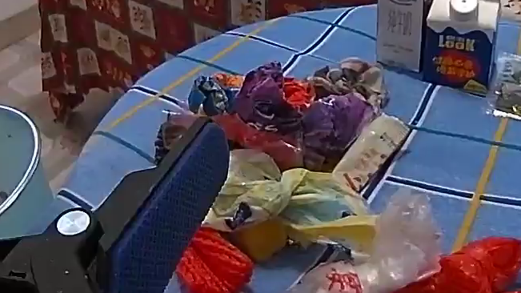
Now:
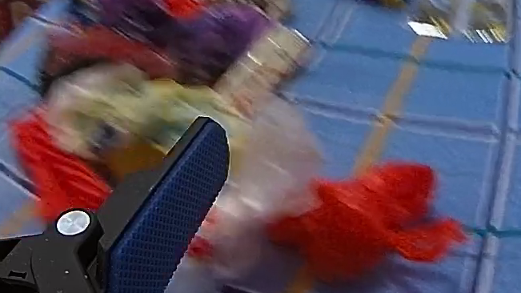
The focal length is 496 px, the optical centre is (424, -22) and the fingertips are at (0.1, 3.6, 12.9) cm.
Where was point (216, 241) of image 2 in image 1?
out of view
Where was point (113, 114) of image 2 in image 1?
[246, 193]
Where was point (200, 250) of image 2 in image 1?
out of view
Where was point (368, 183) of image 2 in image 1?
[476, 255]
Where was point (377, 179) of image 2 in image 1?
[482, 252]
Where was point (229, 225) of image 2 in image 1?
[369, 291]
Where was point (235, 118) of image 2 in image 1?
[353, 196]
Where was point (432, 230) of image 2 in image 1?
out of view
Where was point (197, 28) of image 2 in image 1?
[315, 117]
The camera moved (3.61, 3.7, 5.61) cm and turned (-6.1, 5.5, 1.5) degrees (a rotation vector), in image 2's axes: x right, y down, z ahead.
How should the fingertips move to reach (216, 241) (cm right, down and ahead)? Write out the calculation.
In image 1: out of view, so can't triangulate
Estimated depth ≈ 17.1 cm
Right of the camera ≈ -8.6 cm
Down from the camera ≈ 10.9 cm
Offset = (right, down, depth) − fingertips = (-8.6, 10.9, 17.1) − (0.1, 3.6, 12.9) = (-8.7, 7.3, 4.2) cm
Would closing now pinch that exact spot? no
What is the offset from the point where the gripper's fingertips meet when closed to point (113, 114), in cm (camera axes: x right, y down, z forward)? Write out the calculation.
In image 1: (246, 193)
Lens distortion: too large to triangulate
Estimated depth ≈ 22.6 cm
Right of the camera ≈ -17.1 cm
Down from the camera ≈ 7.5 cm
Offset = (right, down, depth) − fingertips = (-17.1, 7.5, 22.6) − (0.1, 3.6, 12.9) = (-17.2, 3.9, 9.7) cm
Would closing now pinch that exact spot? no
